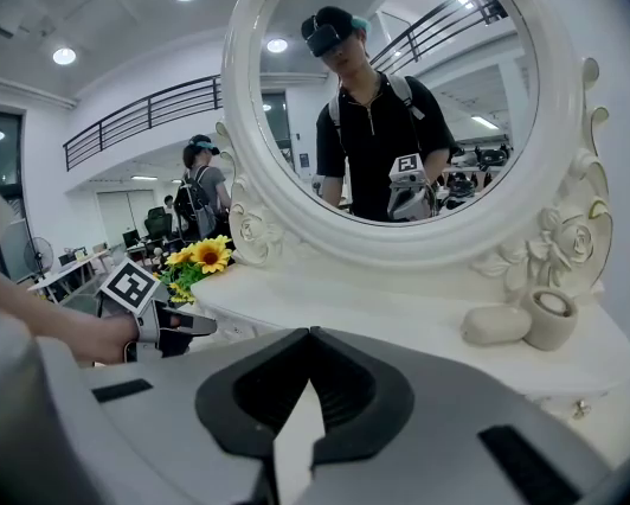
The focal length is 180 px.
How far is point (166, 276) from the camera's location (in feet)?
1.181

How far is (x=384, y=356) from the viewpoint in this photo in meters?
0.072

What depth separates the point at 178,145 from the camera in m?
2.687

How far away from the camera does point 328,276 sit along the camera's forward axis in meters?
0.297

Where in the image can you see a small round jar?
(550,317)

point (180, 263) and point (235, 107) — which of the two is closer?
point (235, 107)

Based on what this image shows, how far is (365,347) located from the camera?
81 mm

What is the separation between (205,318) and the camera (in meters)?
0.266

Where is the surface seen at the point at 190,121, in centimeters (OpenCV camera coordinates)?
(-242.1, -251.3, 252.4)

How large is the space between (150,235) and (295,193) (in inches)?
136.59

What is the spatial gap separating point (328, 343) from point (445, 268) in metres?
0.190

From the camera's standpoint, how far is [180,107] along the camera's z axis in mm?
2404

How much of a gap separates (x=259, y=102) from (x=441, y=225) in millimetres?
371

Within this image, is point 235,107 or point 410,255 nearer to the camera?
point 410,255

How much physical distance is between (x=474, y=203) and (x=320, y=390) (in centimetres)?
25.6

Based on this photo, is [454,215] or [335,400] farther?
[454,215]

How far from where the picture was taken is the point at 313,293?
282 mm

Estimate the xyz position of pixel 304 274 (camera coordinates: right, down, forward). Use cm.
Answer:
(-1.8, 4.0, 32.2)

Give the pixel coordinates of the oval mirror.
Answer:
[389, 95]
